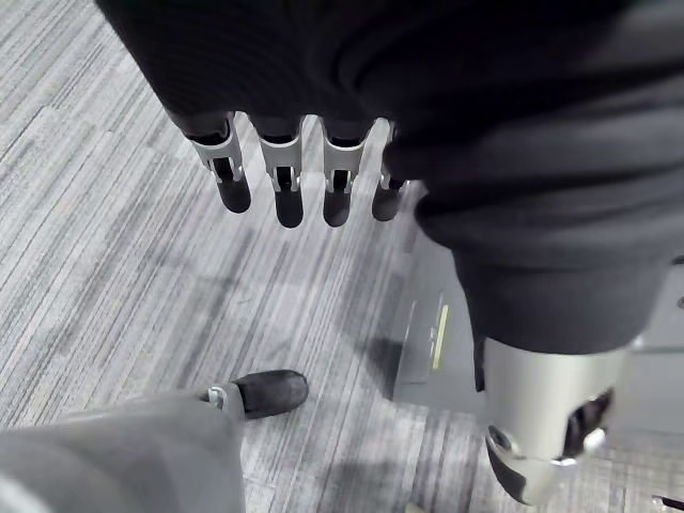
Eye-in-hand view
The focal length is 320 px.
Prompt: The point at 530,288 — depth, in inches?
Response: Approximately 3 in.

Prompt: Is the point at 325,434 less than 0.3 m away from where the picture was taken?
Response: no

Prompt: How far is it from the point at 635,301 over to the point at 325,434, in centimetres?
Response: They're about 52 cm apart.

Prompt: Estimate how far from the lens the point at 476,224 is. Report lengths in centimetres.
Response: It's about 6 cm away.

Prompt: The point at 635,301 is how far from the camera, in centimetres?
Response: Somewhere near 7 cm.

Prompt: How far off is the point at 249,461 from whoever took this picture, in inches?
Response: Around 19 in.

